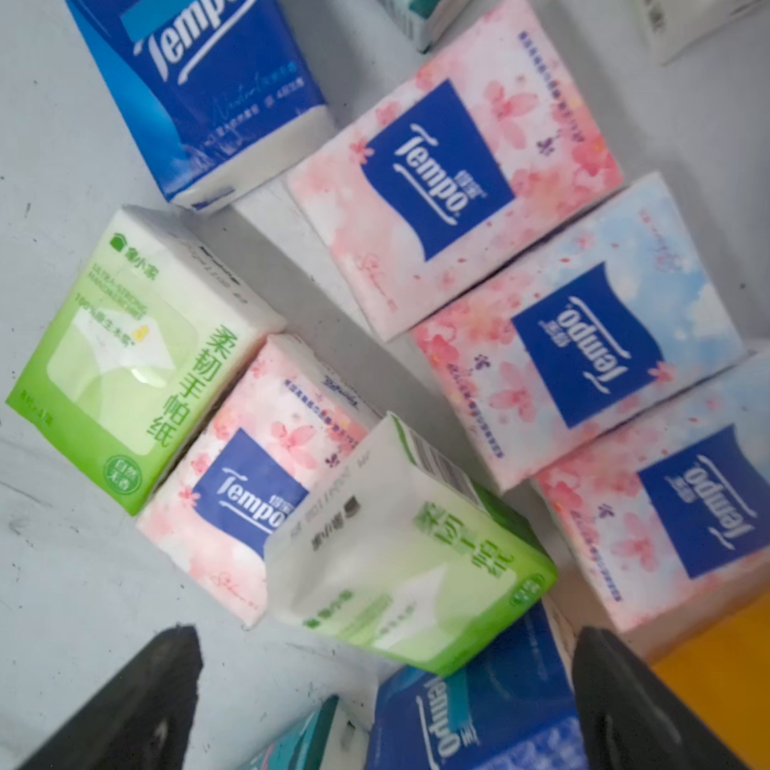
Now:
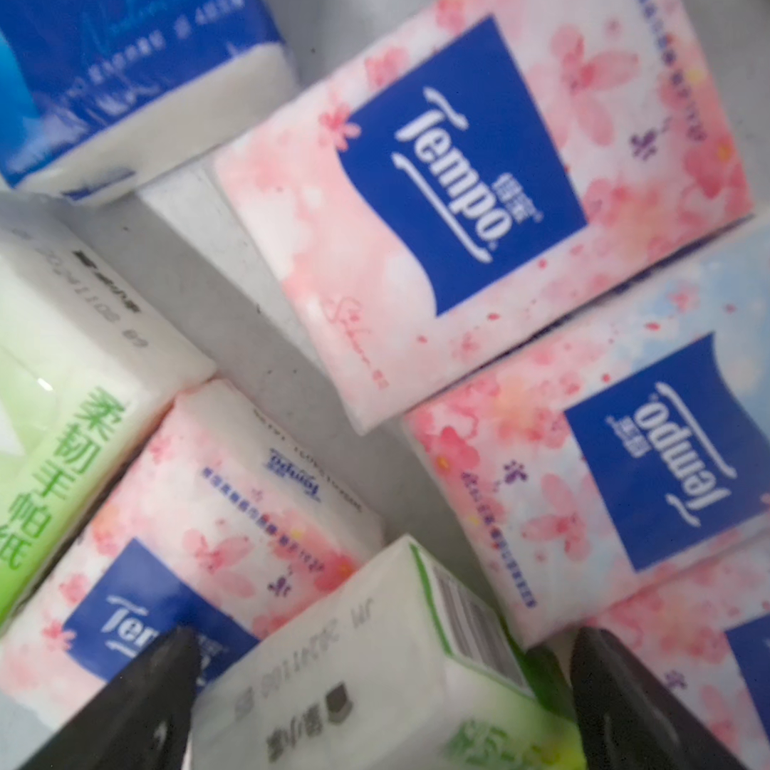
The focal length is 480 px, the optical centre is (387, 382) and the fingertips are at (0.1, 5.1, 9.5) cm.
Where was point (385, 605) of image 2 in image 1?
[377, 449]
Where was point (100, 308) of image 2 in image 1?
[219, 279]
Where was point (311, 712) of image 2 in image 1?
[336, 517]
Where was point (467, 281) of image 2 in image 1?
[443, 238]
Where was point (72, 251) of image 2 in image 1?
[198, 246]
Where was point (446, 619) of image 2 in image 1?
[415, 452]
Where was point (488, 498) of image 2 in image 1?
[466, 381]
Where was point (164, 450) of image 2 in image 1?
[260, 369]
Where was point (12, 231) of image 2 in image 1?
[168, 233]
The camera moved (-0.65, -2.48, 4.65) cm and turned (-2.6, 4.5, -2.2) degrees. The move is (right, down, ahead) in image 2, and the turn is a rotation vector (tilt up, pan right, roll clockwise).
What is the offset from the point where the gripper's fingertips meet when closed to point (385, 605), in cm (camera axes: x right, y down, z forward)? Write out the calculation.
In image 1: (377, 449)
Lens distortion: small
Corrected for the turn = (377, 449) rotated by (2.6, -4.5, 2.2) degrees = (337, 426)
Shift in y = 426 − 605 = -179 px
Pixels from centre = 426 − 382 = 44 px
Depth = (focal length × move down − pixels from centre × move ahead) ÷ shift = (480 × (-2.48) − 44 × 4.65) ÷ (-179) = (-1190.4 − 204.6) ÷ (-179) = -1395 ÷ (-179) = 7.8 cm
Right of the camera ≈ 0.0 cm
Down from the camera ≈ 3.4 cm
Offset = (right, down, depth) − fingertips = (0.0, 3.4, 7.8) − (0.1, 5.1, 9.5) = (-0.1, -1.7, -1.7) cm
Between the fingers? no
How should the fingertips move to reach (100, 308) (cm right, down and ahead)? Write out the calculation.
In image 1: (219, 279)
Lens distortion: small
Corrected for the turn = (219, 279) rotated by (2.6, -4.5, 2.2) degrees = (178, 245)
Shift in x = 178 − 100 = 78 px
Pixels from centre = 178 − 387 = -209 px
Depth = (focal length × move right − pixels from centre × move ahead) ÷ shift = (480 × (-0.65) − (-209) × 4.65) ÷ 78 = (-312 − (-971.85)) ÷ 78 = 659.85 ÷ 78 = 8.5 cm
Right of the camera = (x − centre x) × depth ÷ focal length = (100 − 387) × 8.5 ÷ 480 = -5.1 cm
Down from the camera = (y − centre y) × depth ÷ focal length = (308 − 382) × 8.5 ÷ 480 = -1.3 cm
Offset = (right, down, depth) − fingertips = (-5.1, -1.3, 8.5) − (0.1, 5.1, 9.5) = (-5.2, -6.4, -1.0) cm
Between the fingers? no
